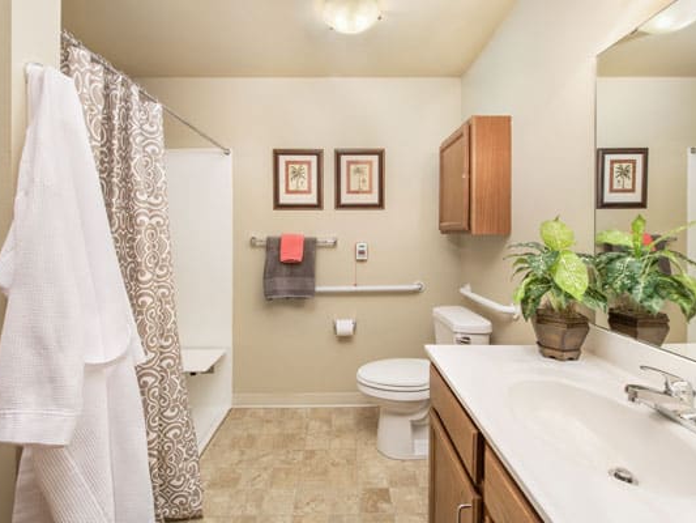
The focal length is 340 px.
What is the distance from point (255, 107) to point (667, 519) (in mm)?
2707

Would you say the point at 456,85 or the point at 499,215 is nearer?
the point at 499,215

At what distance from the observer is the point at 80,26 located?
196cm

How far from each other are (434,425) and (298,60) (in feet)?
7.33

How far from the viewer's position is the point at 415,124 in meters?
2.48

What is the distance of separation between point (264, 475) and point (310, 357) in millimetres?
851

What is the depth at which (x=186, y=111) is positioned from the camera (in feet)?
8.14

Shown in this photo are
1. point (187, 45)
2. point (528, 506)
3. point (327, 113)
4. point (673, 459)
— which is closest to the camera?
point (528, 506)

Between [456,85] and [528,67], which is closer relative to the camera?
[528,67]

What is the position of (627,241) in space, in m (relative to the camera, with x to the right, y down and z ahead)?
(0.84, -0.06, 1.02)

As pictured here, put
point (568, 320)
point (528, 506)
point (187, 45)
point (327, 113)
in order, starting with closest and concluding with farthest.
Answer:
point (528, 506)
point (568, 320)
point (187, 45)
point (327, 113)

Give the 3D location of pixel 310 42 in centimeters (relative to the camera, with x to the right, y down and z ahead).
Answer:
(-22, -129, 204)

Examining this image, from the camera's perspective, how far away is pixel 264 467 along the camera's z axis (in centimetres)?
185

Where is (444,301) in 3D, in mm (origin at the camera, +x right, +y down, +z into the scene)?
(707, 290, 2507)

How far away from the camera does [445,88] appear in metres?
2.47

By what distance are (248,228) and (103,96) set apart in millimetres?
1305

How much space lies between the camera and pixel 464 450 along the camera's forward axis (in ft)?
2.90

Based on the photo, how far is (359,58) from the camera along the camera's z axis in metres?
2.21

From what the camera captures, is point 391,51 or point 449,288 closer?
point 391,51

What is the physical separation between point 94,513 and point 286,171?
2073mm

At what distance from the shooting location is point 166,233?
1432mm

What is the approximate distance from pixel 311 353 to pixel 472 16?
2.28 meters

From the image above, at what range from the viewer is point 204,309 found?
97.4 inches
